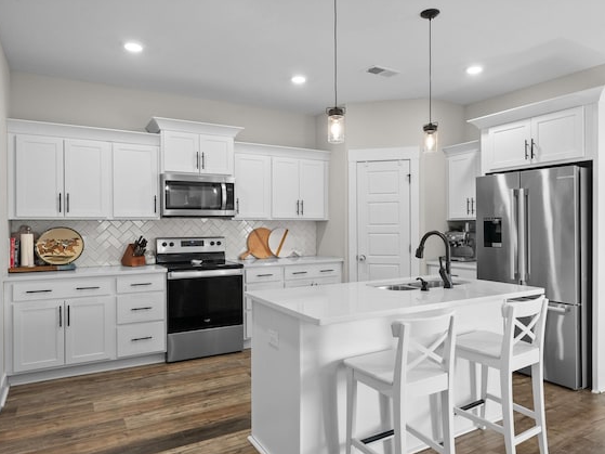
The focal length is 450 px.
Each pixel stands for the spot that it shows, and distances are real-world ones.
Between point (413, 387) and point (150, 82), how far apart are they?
393 centimetres

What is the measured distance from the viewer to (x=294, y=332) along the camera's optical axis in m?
2.27

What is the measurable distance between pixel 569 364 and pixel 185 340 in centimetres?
338

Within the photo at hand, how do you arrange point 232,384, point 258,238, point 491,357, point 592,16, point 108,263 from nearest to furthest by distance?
point 491,357, point 592,16, point 232,384, point 108,263, point 258,238

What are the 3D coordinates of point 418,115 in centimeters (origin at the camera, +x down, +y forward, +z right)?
(-127, 507, 132)

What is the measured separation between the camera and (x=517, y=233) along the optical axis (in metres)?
3.84

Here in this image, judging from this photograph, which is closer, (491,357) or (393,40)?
(491,357)

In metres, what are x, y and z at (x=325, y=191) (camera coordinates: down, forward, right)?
(-0.45, 5.59, 0.29)

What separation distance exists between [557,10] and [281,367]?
2.96 m

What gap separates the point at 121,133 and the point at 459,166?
358 centimetres

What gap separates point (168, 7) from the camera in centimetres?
304

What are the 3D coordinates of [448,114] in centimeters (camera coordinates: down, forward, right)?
(-134, 528, 174)

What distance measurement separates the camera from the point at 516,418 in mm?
2999

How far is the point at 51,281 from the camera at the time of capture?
3.83 m

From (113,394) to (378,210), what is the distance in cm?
327

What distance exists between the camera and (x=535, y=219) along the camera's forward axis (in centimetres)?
373

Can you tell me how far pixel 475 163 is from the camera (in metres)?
4.79

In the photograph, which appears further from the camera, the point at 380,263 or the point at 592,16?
the point at 380,263

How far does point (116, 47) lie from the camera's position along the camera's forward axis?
369 cm

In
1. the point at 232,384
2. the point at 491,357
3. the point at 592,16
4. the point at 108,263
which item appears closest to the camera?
the point at 491,357

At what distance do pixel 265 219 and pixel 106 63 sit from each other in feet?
7.35

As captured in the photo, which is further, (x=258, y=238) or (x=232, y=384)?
(x=258, y=238)

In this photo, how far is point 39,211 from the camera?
13.3 ft
